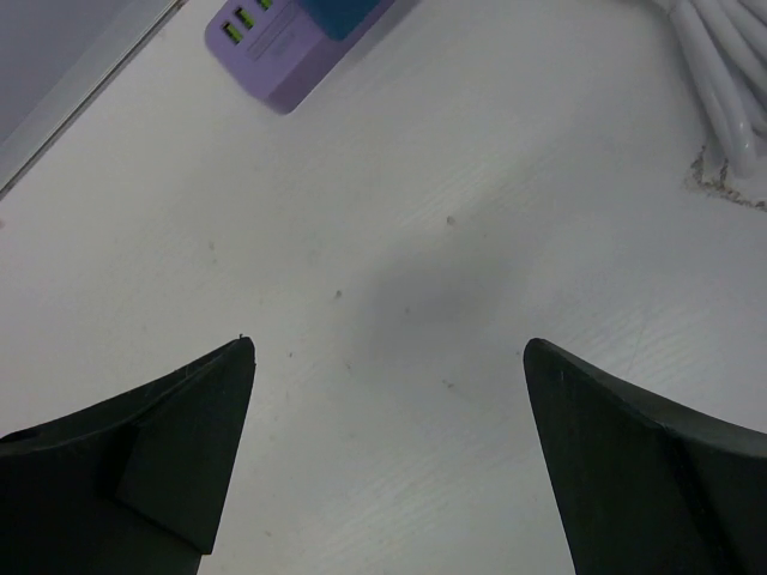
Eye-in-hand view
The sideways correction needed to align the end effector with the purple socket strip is 6 centimeters left.
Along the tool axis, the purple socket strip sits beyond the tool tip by 17 centimeters.
